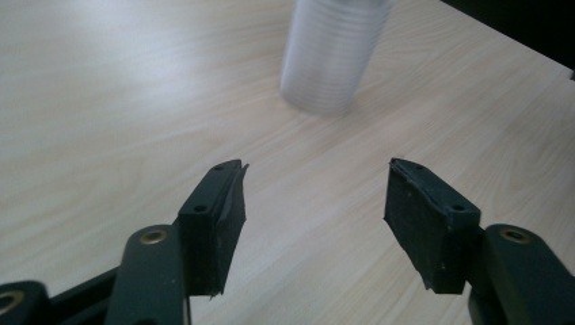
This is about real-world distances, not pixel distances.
**How far do you reckon the spot at pixel x=52, y=175 is from the spot at pixel x=320, y=30? A rough figure will do. Reply in plain English.**
The spot at pixel x=320, y=30 lies at a distance from the spot at pixel x=52, y=175 of about 20cm.

**Estimate the distance that separates the spot at pixel x=514, y=157 and the spot at pixel x=407, y=138. A rough figure will do. Reply in plain English.**
The straight-line distance between the spot at pixel x=514, y=157 and the spot at pixel x=407, y=138 is 11cm.

**How far off is the spot at pixel x=221, y=31 from whoever took this picture? A rough figure will do. Reply in plain English.**
Seen from the camera, the spot at pixel x=221, y=31 lies at a depth of 32cm.

**Can you tell how far the spot at pixel x=514, y=157 is from the camera? A rough figure will do. Reply in plain English.**
The depth of the spot at pixel x=514, y=157 is 28cm.

**distance camera the spot at pixel x=52, y=175
A rough figure will do. Reply in plain English.**
The spot at pixel x=52, y=175 has a depth from the camera of 18cm.

